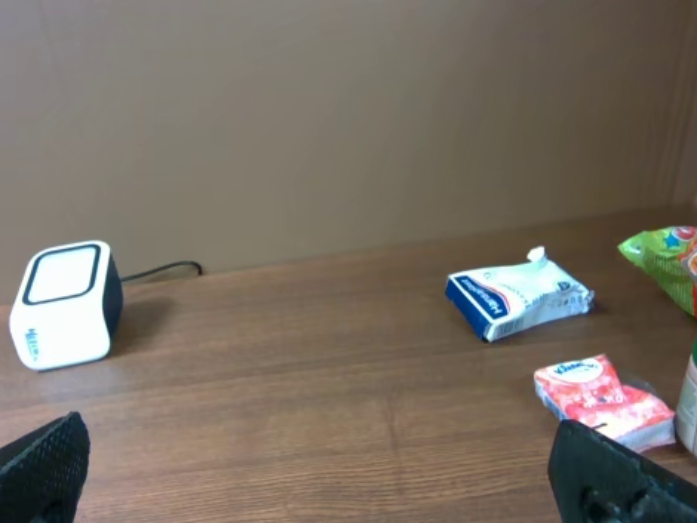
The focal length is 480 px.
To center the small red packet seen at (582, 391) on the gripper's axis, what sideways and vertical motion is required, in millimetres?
To line the gripper up with the small red packet seen at (582, 391) in its own frame, it should move 176 millimetres right and 140 millimetres down.

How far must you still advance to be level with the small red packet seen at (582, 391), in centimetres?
The along-axis distance from the fingertips to the small red packet seen at (582, 391) works out to 18.7 centimetres.

